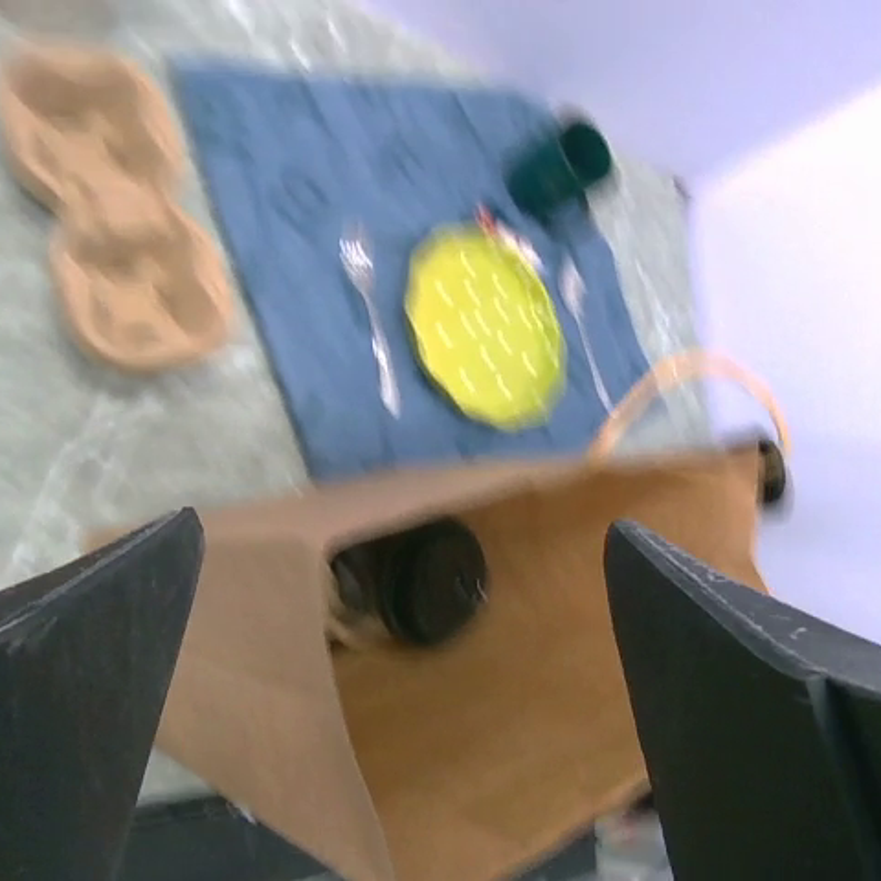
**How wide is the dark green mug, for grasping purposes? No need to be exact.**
3 inches

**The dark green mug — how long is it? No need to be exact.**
5 inches

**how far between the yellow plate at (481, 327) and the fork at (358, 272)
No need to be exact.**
6 inches

